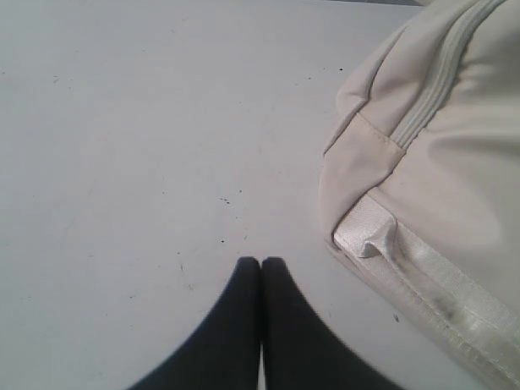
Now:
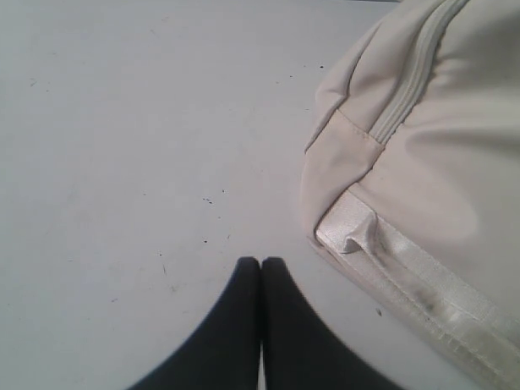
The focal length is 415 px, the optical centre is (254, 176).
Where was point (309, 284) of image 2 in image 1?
[326, 288]
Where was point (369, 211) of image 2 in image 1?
[389, 216]
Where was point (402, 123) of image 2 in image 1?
[425, 127]
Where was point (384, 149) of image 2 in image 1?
[405, 153]
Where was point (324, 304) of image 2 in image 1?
[340, 309]
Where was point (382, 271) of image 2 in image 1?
[401, 277]
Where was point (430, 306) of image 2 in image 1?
[450, 314]
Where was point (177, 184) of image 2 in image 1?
[195, 184]
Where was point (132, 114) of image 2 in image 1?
[151, 113]
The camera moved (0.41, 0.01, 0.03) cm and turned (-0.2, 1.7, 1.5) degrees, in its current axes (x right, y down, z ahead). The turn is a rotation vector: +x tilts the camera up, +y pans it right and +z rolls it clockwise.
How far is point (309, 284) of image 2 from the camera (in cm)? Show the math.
In image 1: (326, 288)
Lens distortion: small
With the camera's turn undone = (326, 288) rotated by (0.2, -1.7, -1.5) degrees = (316, 284)
Parallax in x = 316 − 309 = 7 px, too small to triangulate
Depth by eye ≈ 26.2 cm
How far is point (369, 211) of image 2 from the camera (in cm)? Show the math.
In image 1: (389, 216)
Lens distortion: small
With the camera's turn undone = (389, 216) rotated by (0.2, -1.7, -1.5) degrees = (376, 211)
Parallax in x = 376 − 369 = 7 px, too small to triangulate
Depth by eye ≈ 24.9 cm
